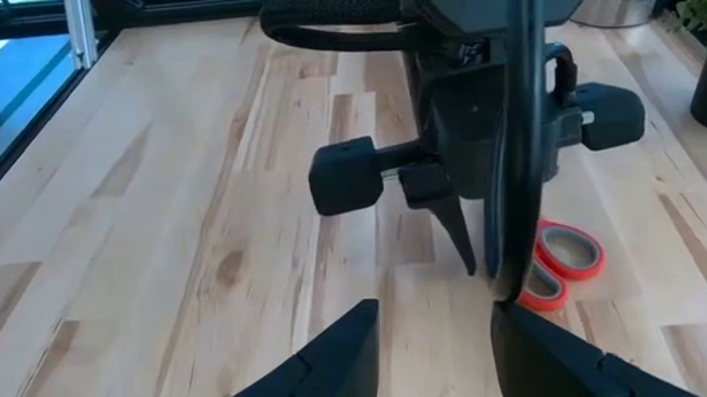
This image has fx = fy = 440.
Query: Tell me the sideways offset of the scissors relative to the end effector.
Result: Right 10.8 cm
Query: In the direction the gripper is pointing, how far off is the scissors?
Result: 19.0 cm
